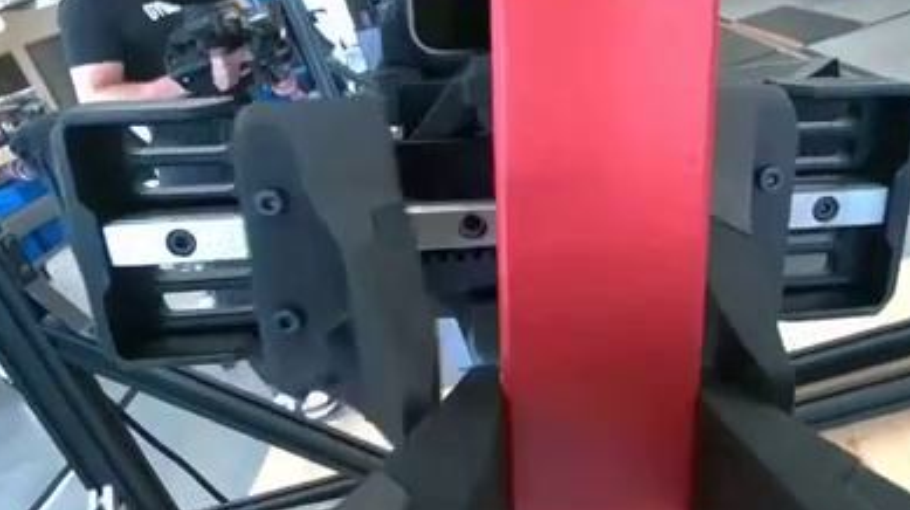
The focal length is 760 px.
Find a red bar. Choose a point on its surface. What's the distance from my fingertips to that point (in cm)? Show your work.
Where the fingertips would meet: at (605, 404), depth ≈ 10.9 cm
Red bar: at (604, 31), depth ≈ 8.4 cm
Forward = object depth - fingertip depth = 8.4 - 10.9 = -2.5 cm
Right of the fingertips ≈ -0.2 cm
Down from the fingertips ≈ -4.6 cm
Distance = sqrt(forward^2 + right^2 + down^2) = sqrt((-2.5)^2 + (-0.2)^2 + (-4.6)^2) = 5.2 cm
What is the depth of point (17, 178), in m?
3.501
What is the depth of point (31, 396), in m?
0.501
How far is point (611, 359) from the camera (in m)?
0.094
